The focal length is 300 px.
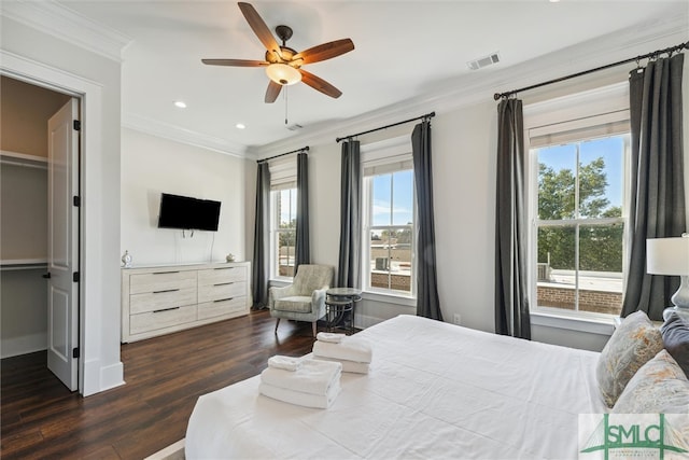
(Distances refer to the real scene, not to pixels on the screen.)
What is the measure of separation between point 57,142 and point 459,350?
378cm

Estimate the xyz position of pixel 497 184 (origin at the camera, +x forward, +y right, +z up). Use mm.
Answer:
(2938, 1512, 446)

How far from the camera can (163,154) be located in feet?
14.6

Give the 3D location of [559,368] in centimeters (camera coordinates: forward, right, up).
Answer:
(163, 117, -76)

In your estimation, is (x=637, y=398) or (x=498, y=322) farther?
(x=498, y=322)

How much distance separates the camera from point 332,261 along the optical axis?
449 cm

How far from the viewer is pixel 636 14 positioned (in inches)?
86.3

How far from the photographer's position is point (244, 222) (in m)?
5.59

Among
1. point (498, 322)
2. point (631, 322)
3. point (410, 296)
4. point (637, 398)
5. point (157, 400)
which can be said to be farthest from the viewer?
point (410, 296)

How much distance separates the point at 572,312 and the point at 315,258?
3.21 metres

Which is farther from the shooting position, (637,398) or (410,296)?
(410,296)

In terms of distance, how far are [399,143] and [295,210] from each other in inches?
86.0

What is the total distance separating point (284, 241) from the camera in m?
5.46

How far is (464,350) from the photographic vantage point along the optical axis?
188cm

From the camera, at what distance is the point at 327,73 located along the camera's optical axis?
3.02 metres

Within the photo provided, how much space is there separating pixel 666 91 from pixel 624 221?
1020 millimetres

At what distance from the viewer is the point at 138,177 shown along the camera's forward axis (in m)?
4.21

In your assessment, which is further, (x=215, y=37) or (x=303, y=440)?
(x=215, y=37)

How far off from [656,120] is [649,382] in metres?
2.23

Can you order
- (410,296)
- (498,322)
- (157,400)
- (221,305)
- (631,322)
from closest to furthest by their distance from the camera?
(631,322) < (157,400) < (498,322) < (410,296) < (221,305)

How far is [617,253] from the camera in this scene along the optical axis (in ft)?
8.58

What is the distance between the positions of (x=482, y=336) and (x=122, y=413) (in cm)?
267

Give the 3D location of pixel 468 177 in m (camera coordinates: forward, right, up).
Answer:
(3.24, 1.35, 0.57)
